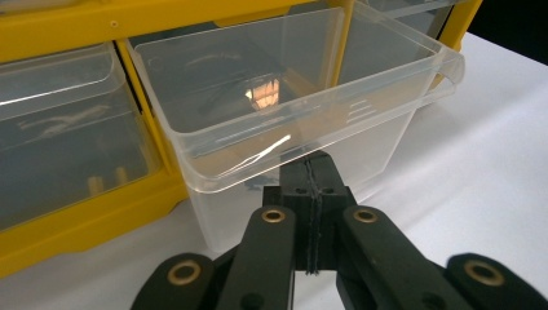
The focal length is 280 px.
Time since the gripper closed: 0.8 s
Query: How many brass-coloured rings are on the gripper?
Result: Four rings
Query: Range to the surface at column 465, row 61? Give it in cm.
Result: 31.9 centimeters
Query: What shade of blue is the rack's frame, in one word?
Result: Yellow
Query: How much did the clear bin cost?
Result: I can't tell the bin's price from a photo.
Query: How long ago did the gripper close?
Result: 0.8 s ago
